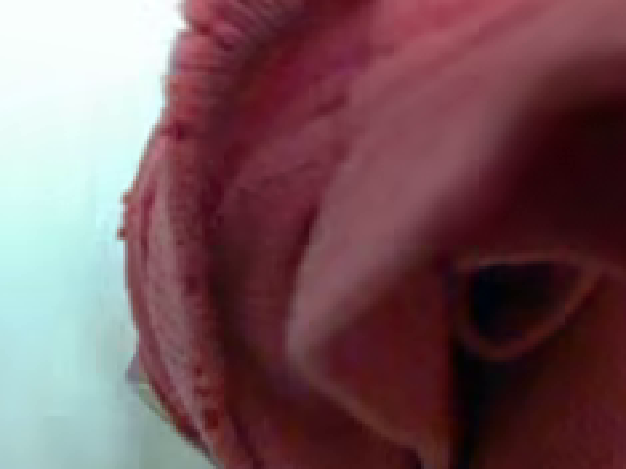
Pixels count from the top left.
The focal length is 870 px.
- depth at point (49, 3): 25.3 cm.
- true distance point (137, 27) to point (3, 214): 6.9 cm.
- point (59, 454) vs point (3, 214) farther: Point (59, 454).
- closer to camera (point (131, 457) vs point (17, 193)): Point (17, 193).
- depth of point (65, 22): 25.9 cm.
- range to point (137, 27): 27.3 cm.
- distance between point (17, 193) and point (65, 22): 5.5 cm.
